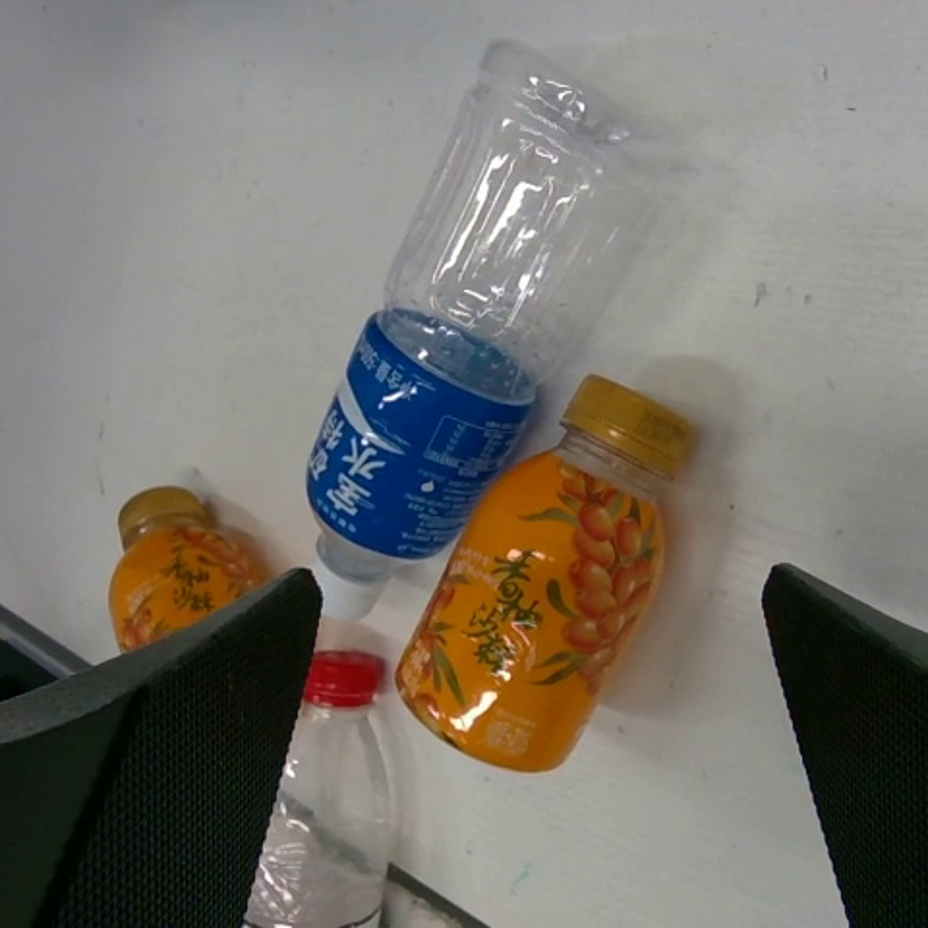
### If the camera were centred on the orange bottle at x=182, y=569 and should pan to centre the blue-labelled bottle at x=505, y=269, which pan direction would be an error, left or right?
left

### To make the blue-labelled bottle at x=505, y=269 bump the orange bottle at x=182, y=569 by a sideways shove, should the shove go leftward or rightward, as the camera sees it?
leftward

